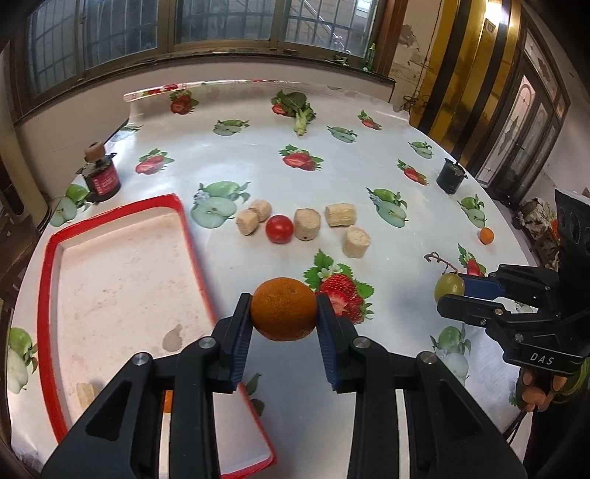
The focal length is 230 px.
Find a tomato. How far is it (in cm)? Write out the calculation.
Pixel: (279, 227)
Endpoints: (279, 214), (279, 243)
Size in pixels = 243 - 214 = 29 px
Actual size: about 3.2 cm
Depth = focal length * actual size / size in pixels = 230 * 3.2 / 29 = 25.4 cm
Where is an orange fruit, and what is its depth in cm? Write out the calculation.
Pixel: (283, 306)
Endpoints: (250, 309), (316, 309)
Size in pixels = 316 - 250 = 66 px
Actual size: about 3.3 cm
Depth = focal length * actual size / size in pixels = 230 * 3.3 / 66 = 11.5 cm
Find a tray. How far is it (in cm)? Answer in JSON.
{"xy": [121, 290], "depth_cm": 19.6}
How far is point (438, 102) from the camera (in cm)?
99.7
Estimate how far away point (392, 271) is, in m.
0.262
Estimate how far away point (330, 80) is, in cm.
108.4
